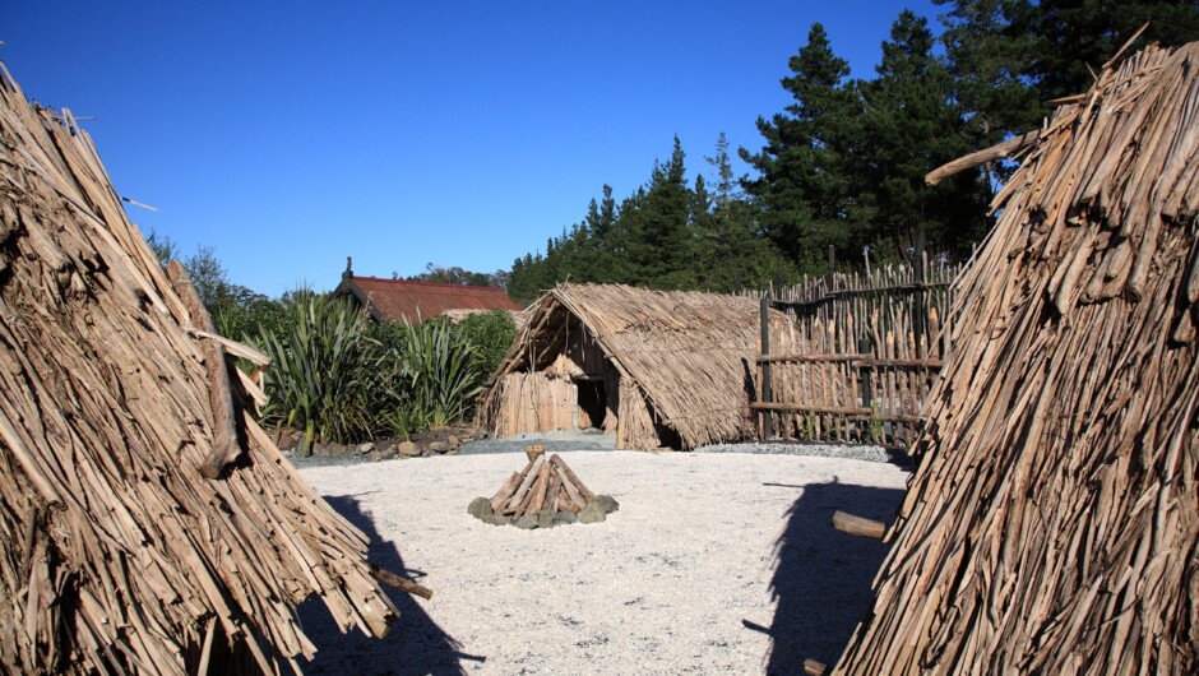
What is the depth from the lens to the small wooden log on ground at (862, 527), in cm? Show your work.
Edges: (831, 519), (885, 533)
Physical size across the view ≈ 24.0 cm
Size in the image = √((885 - 831)² + (533 - 519)²) = 56 px
Focal length ≈ 820 px
Depth = focal length × physical size / size in the image = 820 × 24.0 / 56 = 351.4 cm
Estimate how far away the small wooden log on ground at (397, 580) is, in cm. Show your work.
Edges: (371, 571), (432, 595)
Physical size across the view ≈ 23.7 cm
Size in the image = √((432 - 371)² + (595 - 571)²) = 66 px
Depth = focal length × physical size / size in the image = 820 × 23.7 / 66 = 294.5 cm
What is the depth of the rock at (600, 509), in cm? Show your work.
Edges: (579, 522), (613, 497)
Physical size across the view ≈ 39.1 cm
Size in the image = √((613 - 579)² + (522 - 497)²) = 42 px
Depth = focal length × physical size / size in the image = 820 × 39.1 / 42 = 763.4 cm
